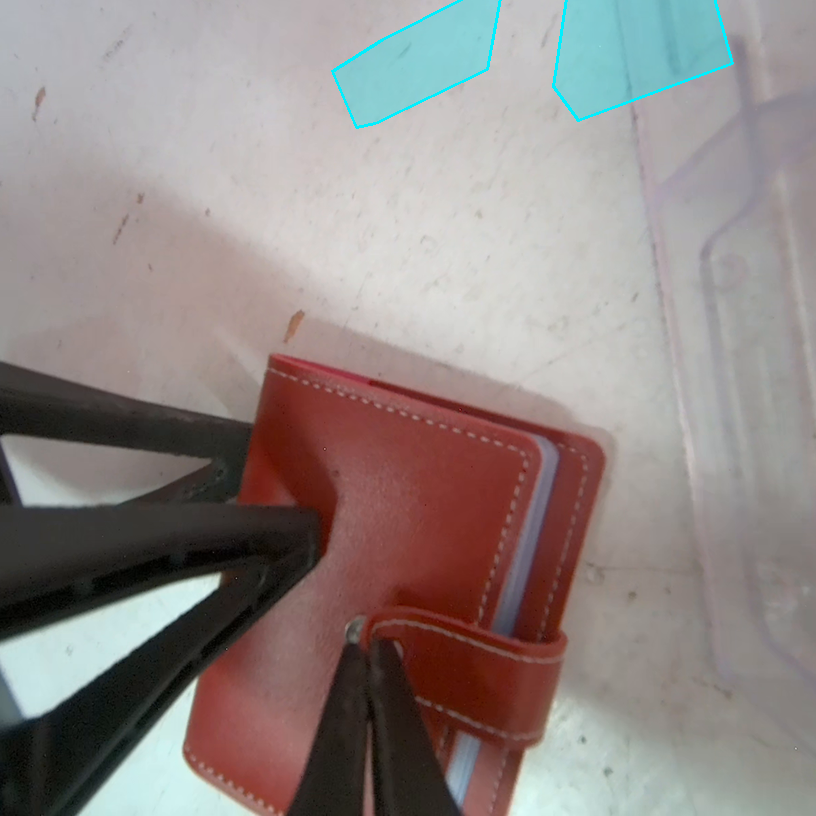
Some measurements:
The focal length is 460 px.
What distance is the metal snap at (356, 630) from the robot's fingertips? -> 0.4 inches.
